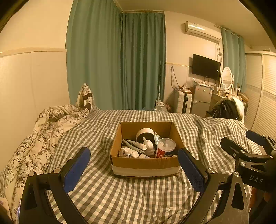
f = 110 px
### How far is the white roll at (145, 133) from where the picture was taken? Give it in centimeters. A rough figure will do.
41 cm

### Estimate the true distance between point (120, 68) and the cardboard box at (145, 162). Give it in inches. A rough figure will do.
85 in

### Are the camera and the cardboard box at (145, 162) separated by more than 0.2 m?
yes

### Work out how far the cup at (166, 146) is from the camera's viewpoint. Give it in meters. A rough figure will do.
0.33 m

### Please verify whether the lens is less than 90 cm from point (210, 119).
yes

